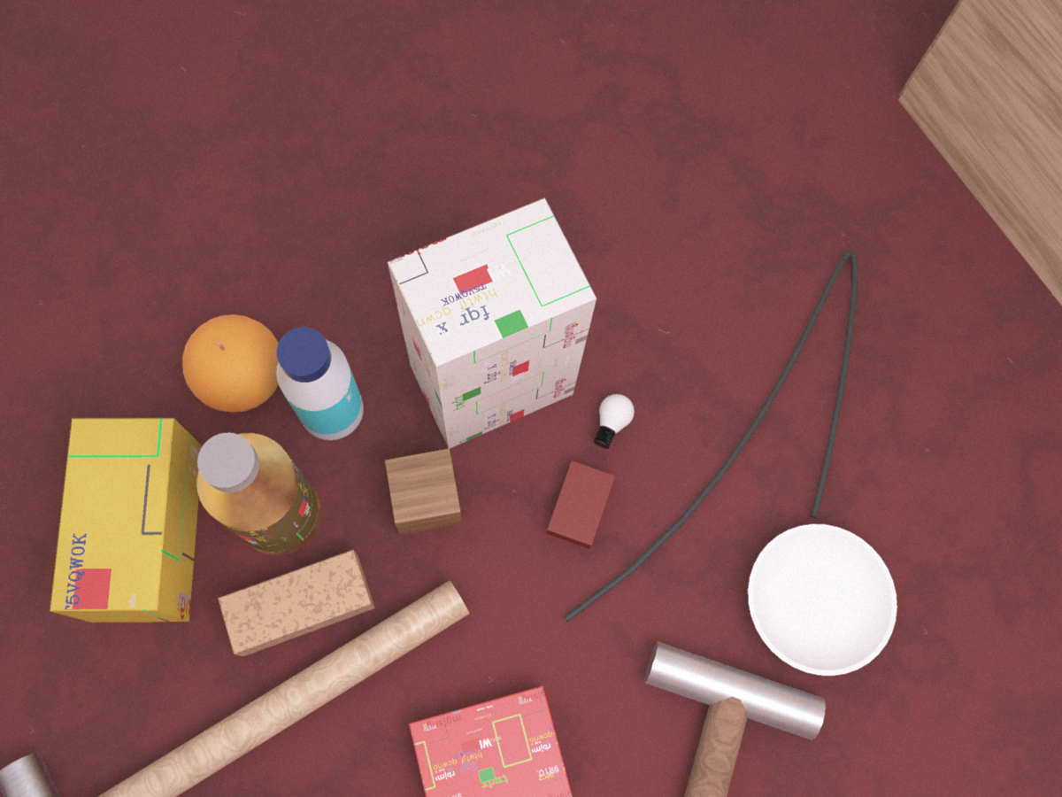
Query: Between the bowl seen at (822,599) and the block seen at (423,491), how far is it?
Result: about 27.2 cm
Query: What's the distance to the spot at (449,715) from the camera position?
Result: about 66.9 cm
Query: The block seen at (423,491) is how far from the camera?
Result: about 69.4 cm
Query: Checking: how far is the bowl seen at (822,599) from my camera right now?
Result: about 72.1 cm
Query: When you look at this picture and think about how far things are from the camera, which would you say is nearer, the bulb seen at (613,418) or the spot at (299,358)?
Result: the spot at (299,358)
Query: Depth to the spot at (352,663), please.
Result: about 67.8 cm
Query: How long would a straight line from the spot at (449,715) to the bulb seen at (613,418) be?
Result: about 22.0 cm
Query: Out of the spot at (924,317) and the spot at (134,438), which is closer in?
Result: the spot at (134,438)
